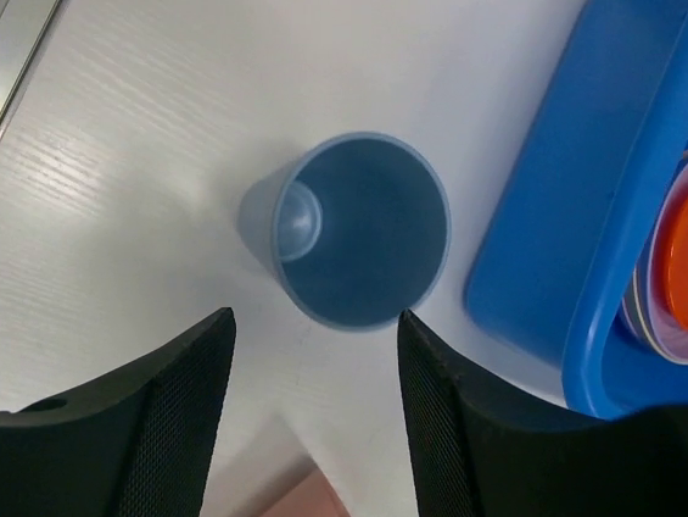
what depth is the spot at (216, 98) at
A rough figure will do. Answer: The depth is 294 mm.
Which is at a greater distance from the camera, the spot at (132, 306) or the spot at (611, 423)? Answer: I think the spot at (132, 306).
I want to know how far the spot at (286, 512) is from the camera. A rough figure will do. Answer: It's about 325 mm away.
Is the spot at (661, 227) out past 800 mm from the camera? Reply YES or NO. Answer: NO
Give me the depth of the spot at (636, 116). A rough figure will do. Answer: Maybe 284 mm.
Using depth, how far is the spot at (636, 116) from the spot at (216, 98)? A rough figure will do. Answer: Straight line: 252 mm.
